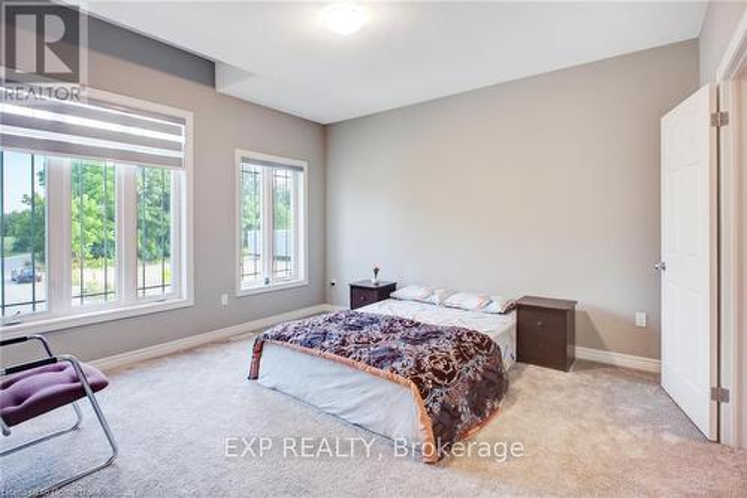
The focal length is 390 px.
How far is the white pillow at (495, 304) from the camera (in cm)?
356.4
